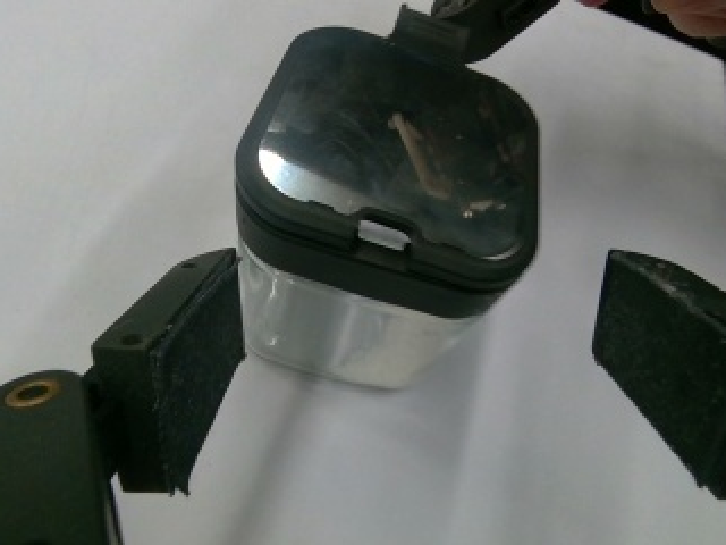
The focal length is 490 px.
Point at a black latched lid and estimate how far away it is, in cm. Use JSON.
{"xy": [389, 151], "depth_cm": 12.4}
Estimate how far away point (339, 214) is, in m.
0.112
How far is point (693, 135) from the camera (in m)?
0.303
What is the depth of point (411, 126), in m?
0.130
